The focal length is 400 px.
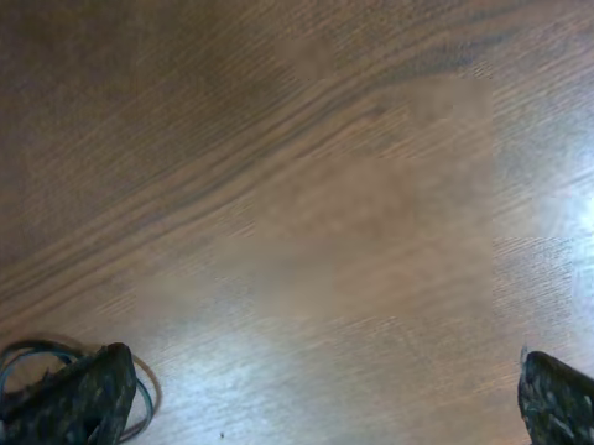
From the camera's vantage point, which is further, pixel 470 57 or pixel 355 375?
pixel 355 375

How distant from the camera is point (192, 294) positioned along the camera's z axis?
254 mm

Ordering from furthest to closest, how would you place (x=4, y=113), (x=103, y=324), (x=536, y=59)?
(x=103, y=324) → (x=4, y=113) → (x=536, y=59)

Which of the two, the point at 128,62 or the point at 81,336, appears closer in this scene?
the point at 128,62

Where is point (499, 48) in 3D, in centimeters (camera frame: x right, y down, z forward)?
(8.7, -7.5, 16.4)

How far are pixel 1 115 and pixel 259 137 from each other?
14.5 cm

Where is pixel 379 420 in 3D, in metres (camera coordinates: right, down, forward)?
(0.056, 0.134, 0.266)

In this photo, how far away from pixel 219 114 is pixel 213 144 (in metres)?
0.016

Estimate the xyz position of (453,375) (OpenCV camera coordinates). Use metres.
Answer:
(0.096, 0.094, 0.239)

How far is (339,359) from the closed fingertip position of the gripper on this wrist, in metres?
0.166

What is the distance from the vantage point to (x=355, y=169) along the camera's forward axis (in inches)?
7.87

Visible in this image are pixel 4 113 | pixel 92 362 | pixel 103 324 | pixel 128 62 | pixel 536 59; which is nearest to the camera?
pixel 92 362

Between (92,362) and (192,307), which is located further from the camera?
(192,307)

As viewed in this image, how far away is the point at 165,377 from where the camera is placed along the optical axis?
29.1 centimetres

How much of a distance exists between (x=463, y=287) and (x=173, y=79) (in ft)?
0.607

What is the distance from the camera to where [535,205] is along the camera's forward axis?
18.7 centimetres

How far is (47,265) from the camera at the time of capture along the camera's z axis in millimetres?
270

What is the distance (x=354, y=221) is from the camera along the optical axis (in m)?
0.211

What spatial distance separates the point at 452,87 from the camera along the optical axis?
175 mm

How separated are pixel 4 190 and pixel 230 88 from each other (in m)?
0.159

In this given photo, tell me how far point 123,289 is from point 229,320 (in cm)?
7.1

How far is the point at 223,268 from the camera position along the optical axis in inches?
9.51

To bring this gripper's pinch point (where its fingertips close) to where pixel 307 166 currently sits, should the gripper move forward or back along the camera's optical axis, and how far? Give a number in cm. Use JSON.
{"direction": "forward", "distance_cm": 11.0}

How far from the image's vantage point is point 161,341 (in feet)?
0.907

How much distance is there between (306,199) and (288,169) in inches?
0.71

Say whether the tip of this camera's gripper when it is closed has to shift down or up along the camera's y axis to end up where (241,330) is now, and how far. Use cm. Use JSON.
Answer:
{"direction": "down", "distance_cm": 3.4}

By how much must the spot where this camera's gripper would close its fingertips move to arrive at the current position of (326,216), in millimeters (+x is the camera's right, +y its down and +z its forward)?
(8, -38, 119)
